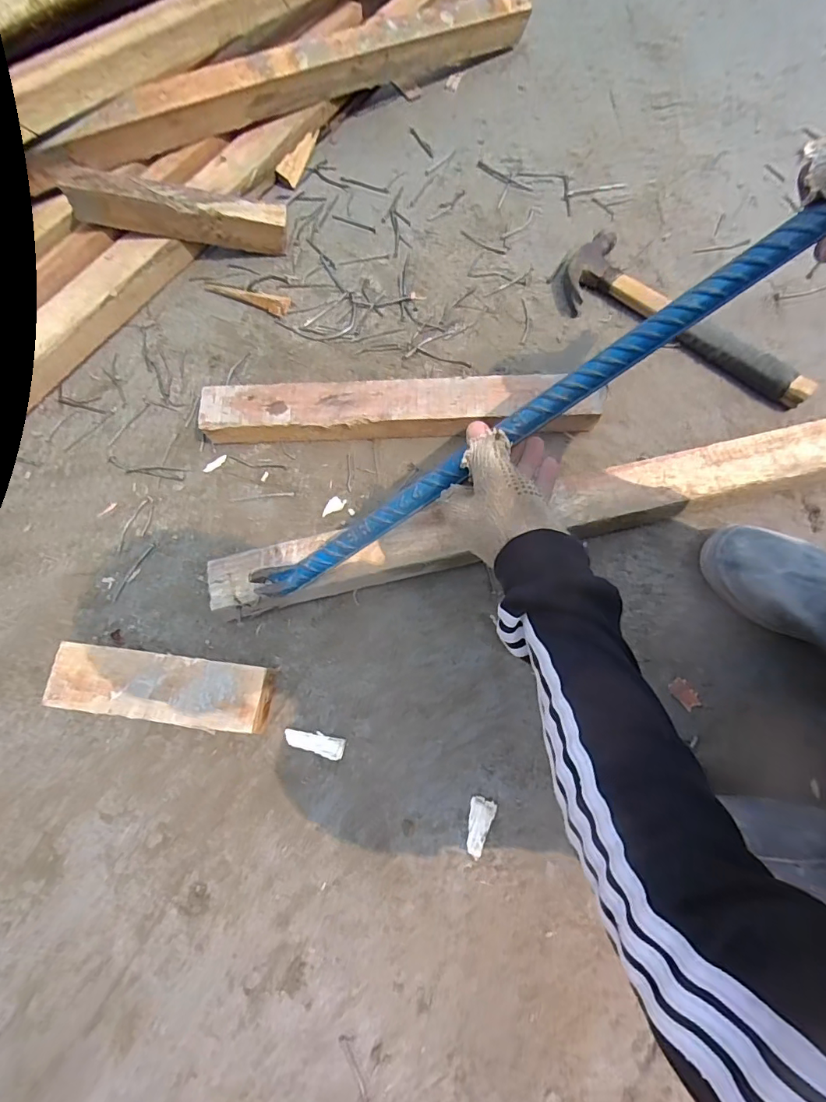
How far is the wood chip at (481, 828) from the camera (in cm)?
45.4
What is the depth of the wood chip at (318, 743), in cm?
48.3
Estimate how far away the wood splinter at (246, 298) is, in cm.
66.5
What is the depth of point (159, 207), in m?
0.62
